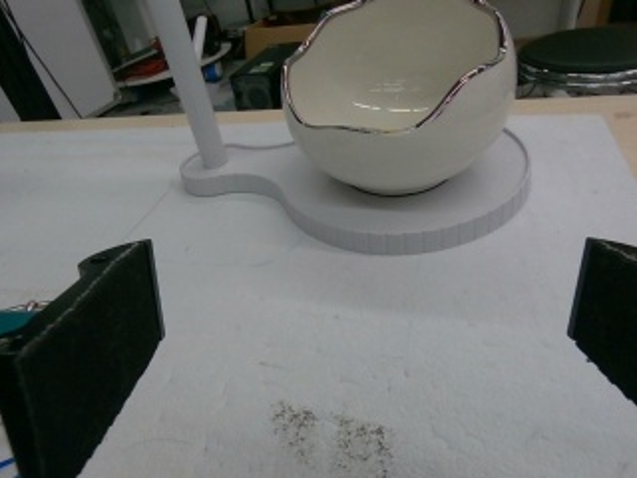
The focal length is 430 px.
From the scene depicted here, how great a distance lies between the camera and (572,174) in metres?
0.279

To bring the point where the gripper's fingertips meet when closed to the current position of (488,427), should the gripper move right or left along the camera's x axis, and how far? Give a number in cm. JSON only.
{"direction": "right", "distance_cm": 5.5}

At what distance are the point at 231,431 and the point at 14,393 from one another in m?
0.137

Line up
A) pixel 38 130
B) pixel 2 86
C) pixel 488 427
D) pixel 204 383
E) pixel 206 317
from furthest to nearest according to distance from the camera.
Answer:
pixel 2 86
pixel 38 130
pixel 206 317
pixel 204 383
pixel 488 427

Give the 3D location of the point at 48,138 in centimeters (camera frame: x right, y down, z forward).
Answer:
(-31.1, -11.6, 49.5)

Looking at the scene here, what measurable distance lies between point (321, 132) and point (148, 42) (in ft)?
9.733

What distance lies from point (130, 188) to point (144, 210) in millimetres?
47

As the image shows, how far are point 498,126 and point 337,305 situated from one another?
13.0 centimetres

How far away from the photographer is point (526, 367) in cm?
17.9

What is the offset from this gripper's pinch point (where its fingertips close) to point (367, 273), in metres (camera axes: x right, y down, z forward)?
(0.018, 0.013, 0.124)

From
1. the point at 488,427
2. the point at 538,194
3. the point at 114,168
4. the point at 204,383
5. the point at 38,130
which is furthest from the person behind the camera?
the point at 38,130

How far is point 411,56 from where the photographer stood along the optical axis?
28.2cm

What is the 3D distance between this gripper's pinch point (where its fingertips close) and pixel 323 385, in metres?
0.094

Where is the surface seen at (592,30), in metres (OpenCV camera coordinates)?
(0.660, -0.502, 1.035)

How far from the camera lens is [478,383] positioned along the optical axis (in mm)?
176

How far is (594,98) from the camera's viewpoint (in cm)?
39.7

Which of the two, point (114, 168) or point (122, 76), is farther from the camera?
point (122, 76)

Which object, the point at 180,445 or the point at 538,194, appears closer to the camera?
the point at 180,445

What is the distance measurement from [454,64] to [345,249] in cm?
13.5

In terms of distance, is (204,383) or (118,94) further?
(118,94)

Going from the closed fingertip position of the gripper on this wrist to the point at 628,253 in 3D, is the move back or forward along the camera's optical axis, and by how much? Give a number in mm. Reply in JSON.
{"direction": "back", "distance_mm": 33}

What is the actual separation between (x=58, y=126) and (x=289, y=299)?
0.510 metres

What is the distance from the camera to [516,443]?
0.156 meters

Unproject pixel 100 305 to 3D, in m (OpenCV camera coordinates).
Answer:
(-0.036, 0.011, 0.070)

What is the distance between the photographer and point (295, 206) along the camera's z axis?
274 mm

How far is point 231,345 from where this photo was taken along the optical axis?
0.212 metres

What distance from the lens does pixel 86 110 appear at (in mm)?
2129
